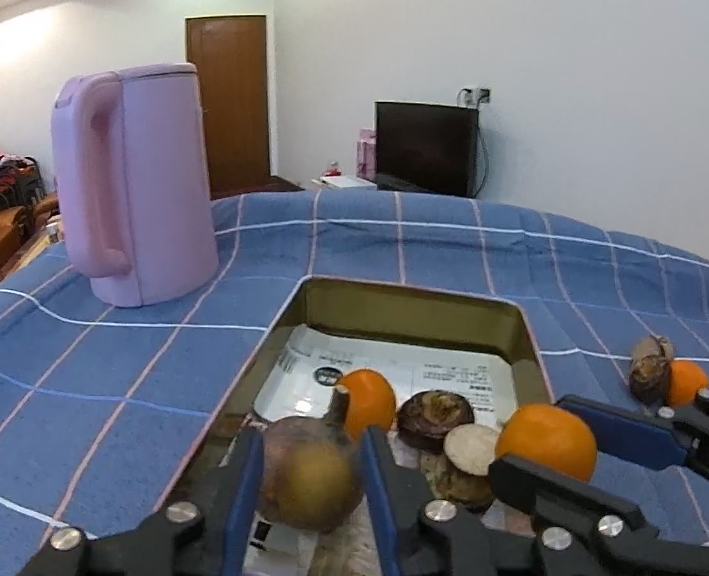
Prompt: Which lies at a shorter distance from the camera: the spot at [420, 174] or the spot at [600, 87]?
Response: The spot at [600, 87] is in front.

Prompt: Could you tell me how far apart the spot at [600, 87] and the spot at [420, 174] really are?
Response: I'd say 100.5 centimeters.

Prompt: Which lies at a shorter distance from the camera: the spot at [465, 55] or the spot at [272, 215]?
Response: the spot at [272, 215]

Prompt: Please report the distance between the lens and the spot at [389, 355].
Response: The depth is 26.3 centimeters.

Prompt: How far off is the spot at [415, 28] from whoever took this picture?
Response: The camera is 181.2 centimeters from the spot at [415, 28].

